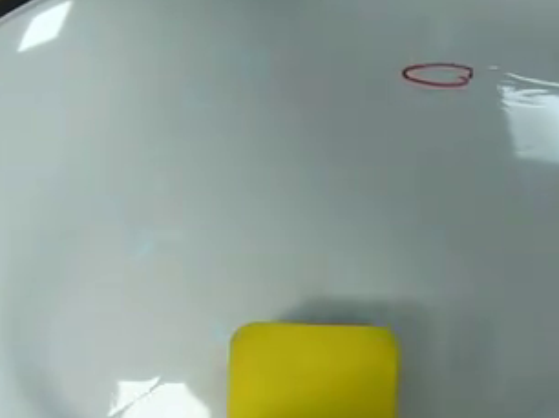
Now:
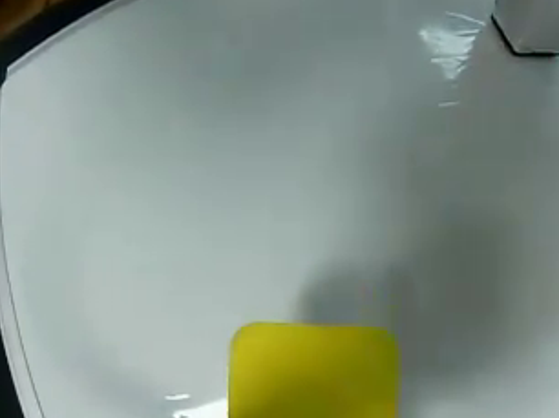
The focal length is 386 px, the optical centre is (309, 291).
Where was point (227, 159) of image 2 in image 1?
[24, 180]
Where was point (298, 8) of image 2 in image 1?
[165, 17]
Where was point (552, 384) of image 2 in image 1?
out of view
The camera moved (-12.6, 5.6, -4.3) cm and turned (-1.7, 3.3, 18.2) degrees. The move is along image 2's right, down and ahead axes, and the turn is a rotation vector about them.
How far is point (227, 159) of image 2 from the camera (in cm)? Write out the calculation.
Match in image 1: (24, 180)
Lens distortion: too large to triangulate
Depth ≈ 18.8 cm
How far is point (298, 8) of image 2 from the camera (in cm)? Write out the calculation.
Match in image 1: (165, 17)
Lens distortion: too large to triangulate
Depth ≈ 19.6 cm
